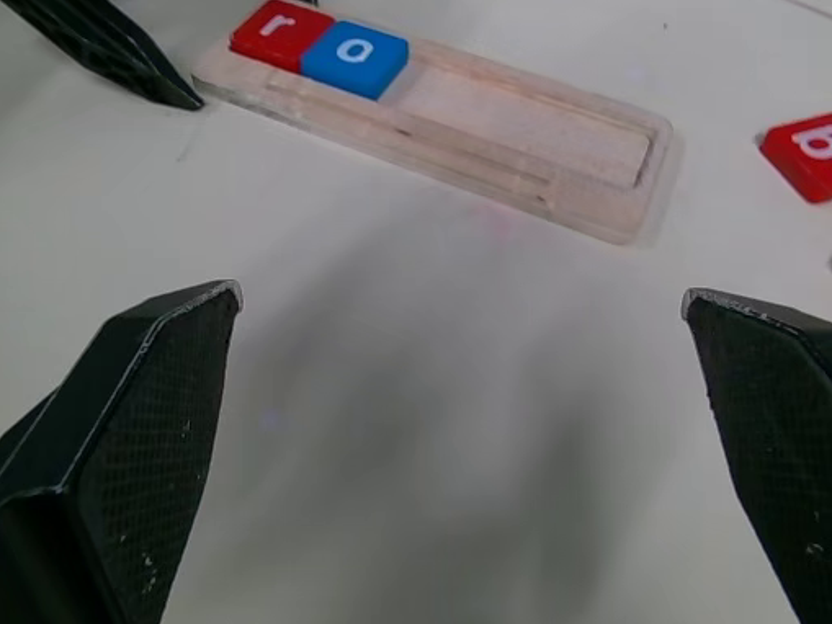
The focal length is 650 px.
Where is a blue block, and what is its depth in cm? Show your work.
Position in the image: (355, 57)
Endpoints: (314, 45), (398, 73)
Size in the image = sqrt((398 - 314)**2 + (73 - 45)**2) = 89 px
Real size ~ 3.3 cm
Distance = focal length * real size / size in the image = 650 * 3.3 / 89 = 24.1 cm
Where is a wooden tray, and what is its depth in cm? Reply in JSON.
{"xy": [569, 156], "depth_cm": 22.7}
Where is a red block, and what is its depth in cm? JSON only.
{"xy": [824, 156], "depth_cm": 22.2}
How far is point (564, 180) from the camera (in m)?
0.22
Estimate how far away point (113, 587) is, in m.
0.06
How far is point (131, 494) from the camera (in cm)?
6.6
